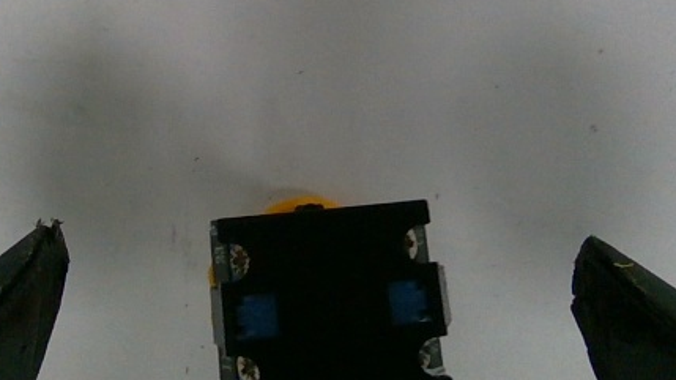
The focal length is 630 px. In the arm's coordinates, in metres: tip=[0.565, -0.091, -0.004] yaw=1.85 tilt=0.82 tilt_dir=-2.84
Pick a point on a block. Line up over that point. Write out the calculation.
Block: pixel (331, 311)
Where the gripper would land: (309, 231)
Offset right in the picture ~ 0.003 m
Offset up in the picture ~ -0.012 m
Picture right, in the arm's axes = (cos(yaw), sin(yaw)) = (cos(1.85), sin(1.85)) = (-0.276, 0.961)
Picture up, in the arm's axes = (-sin(yaw), cos(yaw)) = (-0.961, -0.276)
Move = offset right * picture right + offset up * picture up = 0.003 * (-0.276, 0.961) + (-0.012) * (-0.961, -0.276) = (0.011, 0.006) m
Goal = tip + move = (0.565, -0.091) + (0.011, 0.006) = (0.576, -0.085) m
Length of the move = sqrt(0.011**2 + 0.006**2) = 0.013 m
Lined up already (within 0.02 m)? 0.013 < 0.02, so yes
